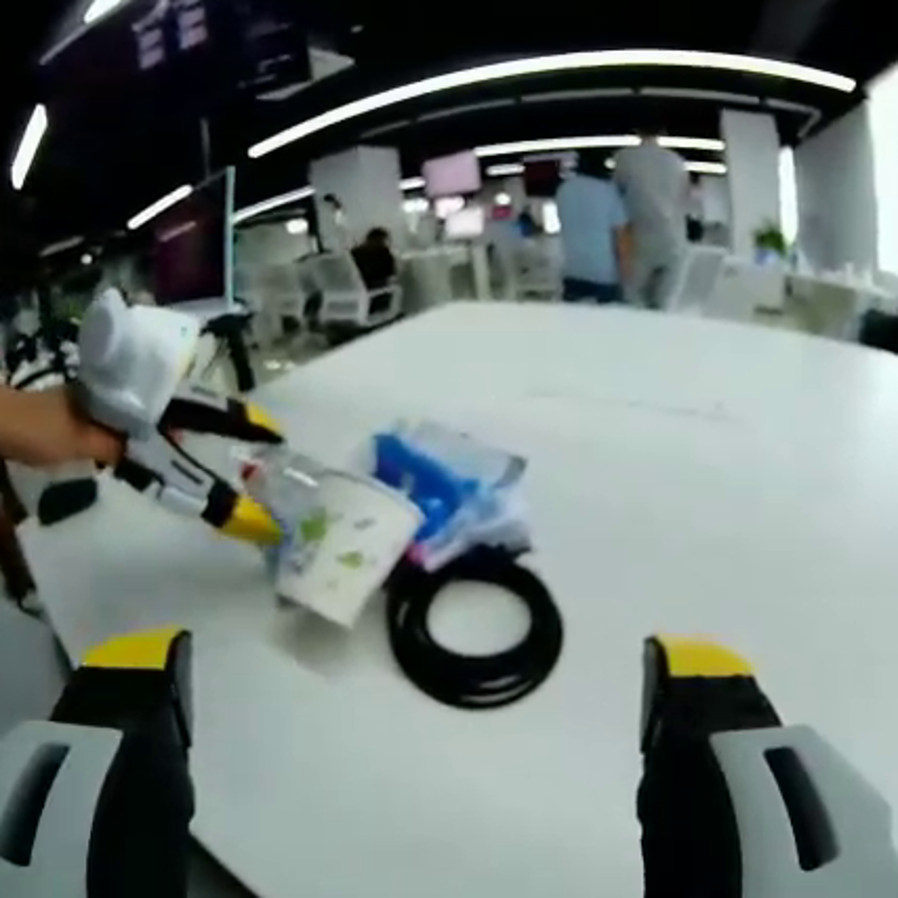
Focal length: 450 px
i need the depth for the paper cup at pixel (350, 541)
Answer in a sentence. The photo places the paper cup at pixel (350, 541) at a depth of 24.7 cm.
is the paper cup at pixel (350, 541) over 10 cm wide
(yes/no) No
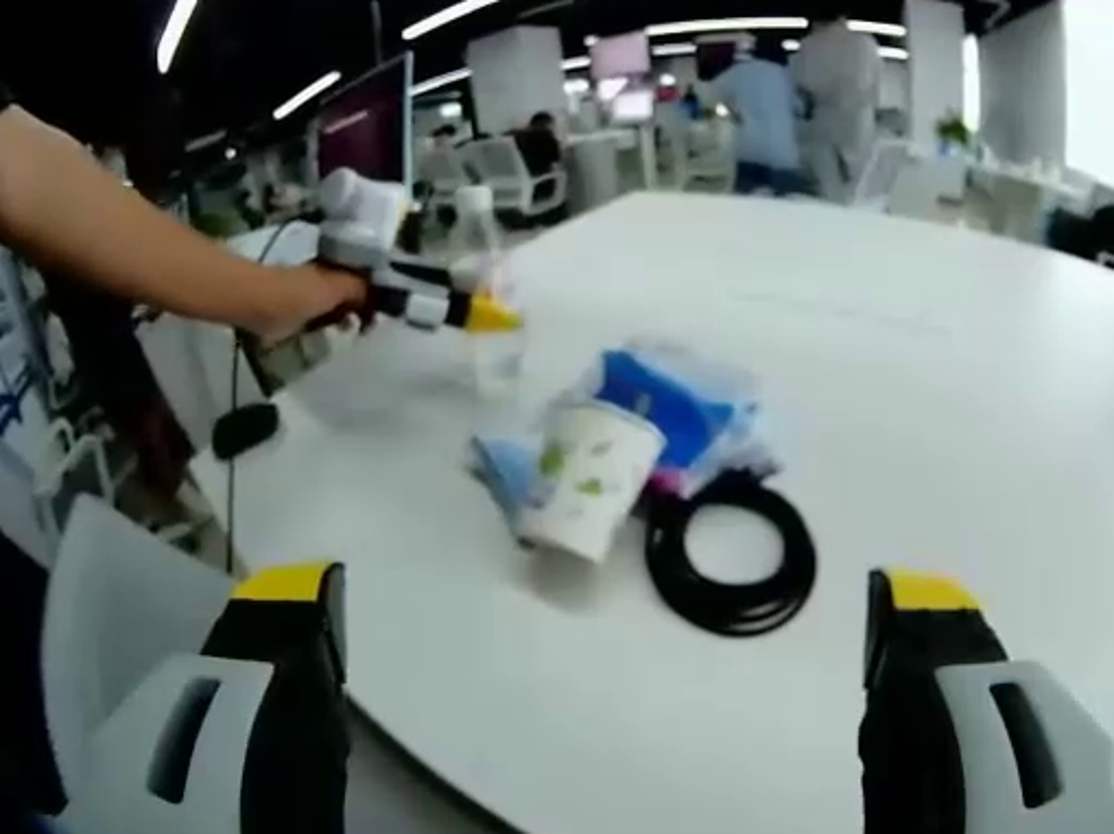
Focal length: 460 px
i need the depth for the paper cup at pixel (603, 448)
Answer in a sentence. The photo places the paper cup at pixel (603, 448) at a depth of 24.8 cm.
